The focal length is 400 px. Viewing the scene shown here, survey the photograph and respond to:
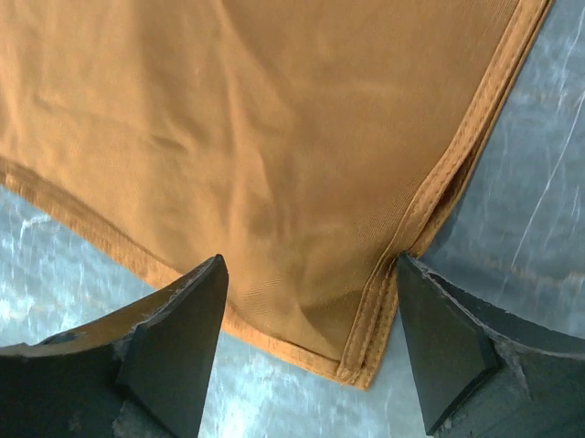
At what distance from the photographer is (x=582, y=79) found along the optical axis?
0.123 m

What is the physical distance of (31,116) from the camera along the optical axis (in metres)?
0.247

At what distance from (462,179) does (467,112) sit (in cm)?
2.4

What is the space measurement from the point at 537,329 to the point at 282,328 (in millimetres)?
117

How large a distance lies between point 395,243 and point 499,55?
7.7 centimetres

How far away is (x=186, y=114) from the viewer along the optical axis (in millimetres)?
195

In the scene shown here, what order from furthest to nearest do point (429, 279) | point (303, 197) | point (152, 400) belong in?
1. point (303, 197)
2. point (429, 279)
3. point (152, 400)

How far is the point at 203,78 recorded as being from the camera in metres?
0.189

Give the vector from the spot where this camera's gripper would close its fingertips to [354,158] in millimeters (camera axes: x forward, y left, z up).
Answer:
(10, -18, 42)

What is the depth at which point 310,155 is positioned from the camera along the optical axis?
16.7cm

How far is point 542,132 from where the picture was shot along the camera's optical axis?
129 mm

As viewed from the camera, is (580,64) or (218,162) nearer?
(580,64)

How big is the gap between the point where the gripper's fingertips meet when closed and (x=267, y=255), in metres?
0.036

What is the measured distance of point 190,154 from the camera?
0.195m

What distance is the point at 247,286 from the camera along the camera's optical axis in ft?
0.608

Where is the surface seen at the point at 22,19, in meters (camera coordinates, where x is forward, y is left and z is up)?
(0.245, 0.161, 0.120)

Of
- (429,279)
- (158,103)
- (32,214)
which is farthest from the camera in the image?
(32,214)

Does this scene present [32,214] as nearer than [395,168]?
No

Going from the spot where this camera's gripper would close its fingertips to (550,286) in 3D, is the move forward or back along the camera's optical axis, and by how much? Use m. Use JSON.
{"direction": "back", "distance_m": 0.019}

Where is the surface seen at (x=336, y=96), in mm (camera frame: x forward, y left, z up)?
(161, -18, 50)

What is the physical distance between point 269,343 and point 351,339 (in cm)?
4.0

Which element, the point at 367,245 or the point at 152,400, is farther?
the point at 367,245

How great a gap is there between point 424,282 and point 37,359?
0.093 m

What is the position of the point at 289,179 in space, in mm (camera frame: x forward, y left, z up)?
(172, 1, 17)

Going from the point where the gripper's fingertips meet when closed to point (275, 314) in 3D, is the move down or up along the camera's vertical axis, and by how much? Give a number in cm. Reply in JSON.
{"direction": "down", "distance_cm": 2.6}

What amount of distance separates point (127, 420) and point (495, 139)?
5.36 inches

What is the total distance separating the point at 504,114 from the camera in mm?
134
